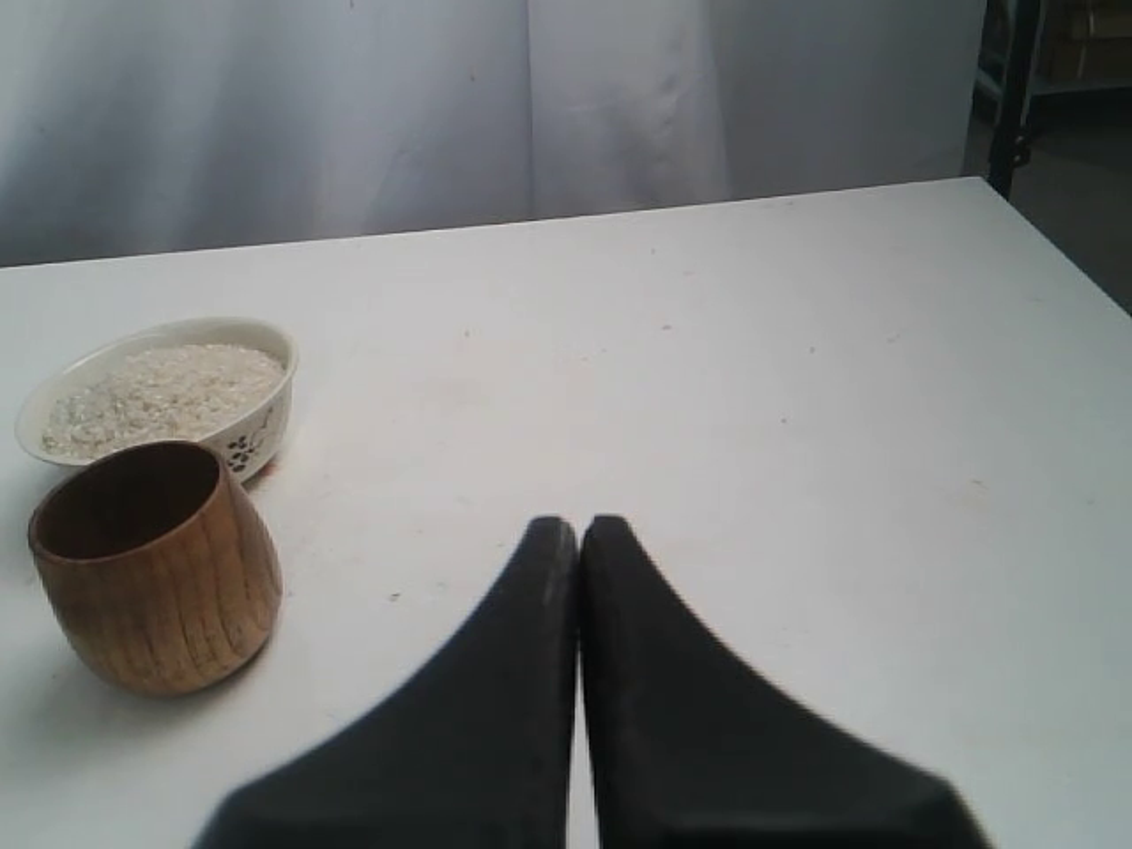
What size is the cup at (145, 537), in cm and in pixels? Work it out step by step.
Real span ≈ 9.3 cm
Edge pixels: (109, 457), (211, 683)
Apparent span = √((211 - 109)² + (683 - 457)²) = 248 px
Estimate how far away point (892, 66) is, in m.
0.79
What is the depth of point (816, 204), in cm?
66.0
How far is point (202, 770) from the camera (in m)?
0.30
